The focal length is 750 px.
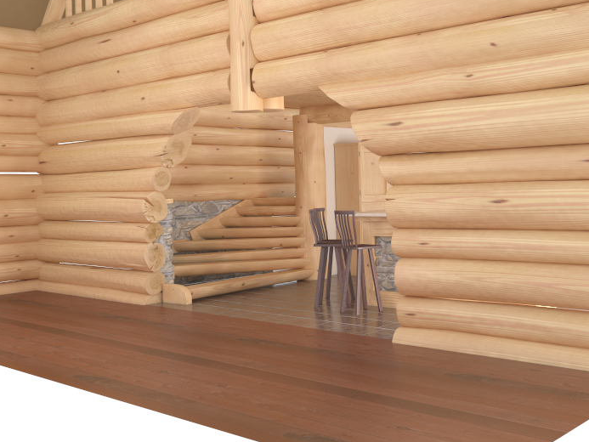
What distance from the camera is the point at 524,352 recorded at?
267 inches

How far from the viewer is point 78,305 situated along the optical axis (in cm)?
1116

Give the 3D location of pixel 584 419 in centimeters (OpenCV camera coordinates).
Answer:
(197, 135, 509)

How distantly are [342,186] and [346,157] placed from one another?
534 millimetres

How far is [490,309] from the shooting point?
23.3ft

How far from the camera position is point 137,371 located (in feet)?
23.0

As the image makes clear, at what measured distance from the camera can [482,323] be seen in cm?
715

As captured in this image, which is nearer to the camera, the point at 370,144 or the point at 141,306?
the point at 370,144

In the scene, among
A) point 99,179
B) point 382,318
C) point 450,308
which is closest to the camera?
point 450,308

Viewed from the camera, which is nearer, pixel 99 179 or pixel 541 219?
pixel 541 219

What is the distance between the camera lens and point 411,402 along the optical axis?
5.66 meters

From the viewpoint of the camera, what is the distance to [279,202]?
45.3 ft

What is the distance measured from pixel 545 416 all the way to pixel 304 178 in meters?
8.45

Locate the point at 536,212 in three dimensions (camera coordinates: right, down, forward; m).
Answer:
(2.18, -0.08, 6.67)

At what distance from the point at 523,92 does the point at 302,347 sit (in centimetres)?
334

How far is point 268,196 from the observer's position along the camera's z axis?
47.2ft

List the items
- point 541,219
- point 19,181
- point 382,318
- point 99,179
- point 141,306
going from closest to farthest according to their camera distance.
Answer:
1. point 541,219
2. point 382,318
3. point 141,306
4. point 99,179
5. point 19,181

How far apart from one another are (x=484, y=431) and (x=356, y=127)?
394cm

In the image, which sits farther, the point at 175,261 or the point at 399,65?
the point at 175,261

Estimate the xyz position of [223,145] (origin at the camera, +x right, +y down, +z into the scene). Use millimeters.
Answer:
(-1268, -1358, 13640)

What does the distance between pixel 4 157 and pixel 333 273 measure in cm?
597

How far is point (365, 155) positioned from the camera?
13.6 m

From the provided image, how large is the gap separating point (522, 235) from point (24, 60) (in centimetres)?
927
